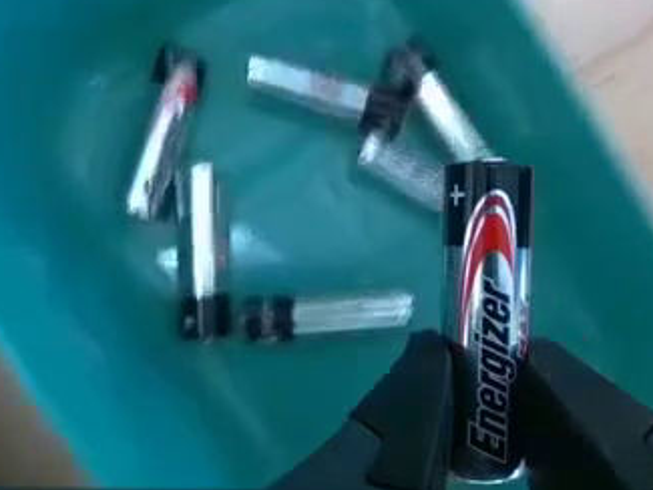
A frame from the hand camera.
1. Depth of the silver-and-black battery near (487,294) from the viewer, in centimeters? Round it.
9 centimeters
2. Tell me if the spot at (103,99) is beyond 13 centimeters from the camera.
yep
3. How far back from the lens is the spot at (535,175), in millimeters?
202 millimeters
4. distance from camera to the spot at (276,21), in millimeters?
205 millimeters
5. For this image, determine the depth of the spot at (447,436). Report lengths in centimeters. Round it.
8 centimeters
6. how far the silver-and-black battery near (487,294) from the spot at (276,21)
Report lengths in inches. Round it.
6 inches
